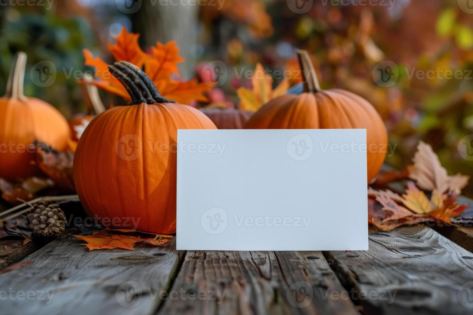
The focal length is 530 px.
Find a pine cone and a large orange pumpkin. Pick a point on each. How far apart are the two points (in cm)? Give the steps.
Pine cone: pixel (46, 219), depth ~ 51.3 cm
Large orange pumpkin: pixel (133, 156), depth ~ 49.8 cm
Offset across the image ~ 10.7 cm
Depth offset = 51.3 - 49.8 = 1.5 cm
Total distance = sqrt(offset across the image**2 + depth offset**2) = sqrt(10.7**2 + 1.5**2) = 10.8 cm
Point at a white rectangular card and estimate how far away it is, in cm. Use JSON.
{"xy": [271, 190], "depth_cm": 48.9}
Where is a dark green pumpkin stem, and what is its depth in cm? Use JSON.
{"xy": [136, 83], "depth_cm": 53.6}
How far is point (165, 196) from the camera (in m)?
0.502
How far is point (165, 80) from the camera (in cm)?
60.2
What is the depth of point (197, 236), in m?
0.482
